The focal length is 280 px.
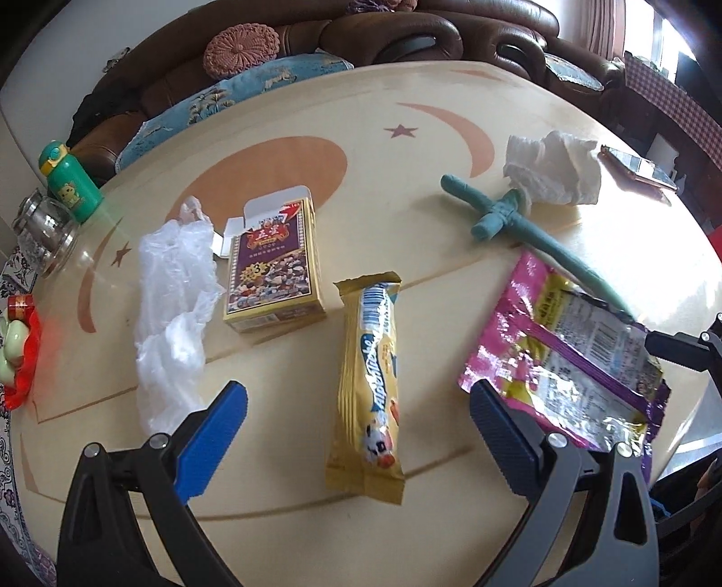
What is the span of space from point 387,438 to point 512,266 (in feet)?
0.452

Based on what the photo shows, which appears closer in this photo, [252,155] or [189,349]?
[189,349]

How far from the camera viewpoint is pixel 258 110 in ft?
1.229

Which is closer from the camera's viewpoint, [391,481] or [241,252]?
[391,481]

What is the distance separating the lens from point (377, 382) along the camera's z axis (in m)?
0.117

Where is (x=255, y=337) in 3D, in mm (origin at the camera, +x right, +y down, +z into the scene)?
(-64, 20, 165)

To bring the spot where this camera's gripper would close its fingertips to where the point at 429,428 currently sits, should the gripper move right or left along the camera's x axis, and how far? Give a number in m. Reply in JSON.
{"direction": "right", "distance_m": 0.037}

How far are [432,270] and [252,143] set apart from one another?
0.296 meters

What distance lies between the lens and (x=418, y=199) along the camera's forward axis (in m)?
0.205

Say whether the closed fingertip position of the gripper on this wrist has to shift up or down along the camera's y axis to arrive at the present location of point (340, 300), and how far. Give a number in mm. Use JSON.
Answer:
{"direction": "up", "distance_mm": 38}

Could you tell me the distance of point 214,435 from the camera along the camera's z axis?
79 mm

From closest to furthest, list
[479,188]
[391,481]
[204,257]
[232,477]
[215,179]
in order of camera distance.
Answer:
[391,481]
[232,477]
[204,257]
[479,188]
[215,179]

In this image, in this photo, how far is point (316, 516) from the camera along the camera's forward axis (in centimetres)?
11.1

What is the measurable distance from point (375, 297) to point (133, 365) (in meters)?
0.198

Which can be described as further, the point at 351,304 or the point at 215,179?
the point at 215,179

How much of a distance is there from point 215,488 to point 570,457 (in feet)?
0.562

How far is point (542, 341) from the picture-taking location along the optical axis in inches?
5.26

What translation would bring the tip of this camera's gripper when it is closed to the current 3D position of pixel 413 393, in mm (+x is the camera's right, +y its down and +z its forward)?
(30, 11, 7)

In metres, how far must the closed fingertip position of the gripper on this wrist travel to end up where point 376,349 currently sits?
0.018

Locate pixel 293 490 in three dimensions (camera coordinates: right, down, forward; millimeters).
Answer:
(-33, 97, 119)

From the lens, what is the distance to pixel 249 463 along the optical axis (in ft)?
0.418

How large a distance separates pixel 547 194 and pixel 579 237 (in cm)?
4.6

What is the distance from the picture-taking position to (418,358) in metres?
0.146

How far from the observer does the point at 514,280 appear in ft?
0.500

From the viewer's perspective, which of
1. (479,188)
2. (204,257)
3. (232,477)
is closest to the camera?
(232,477)

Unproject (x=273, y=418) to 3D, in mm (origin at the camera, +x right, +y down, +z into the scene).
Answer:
(-46, 63, 139)

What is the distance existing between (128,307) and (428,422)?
0.878 feet
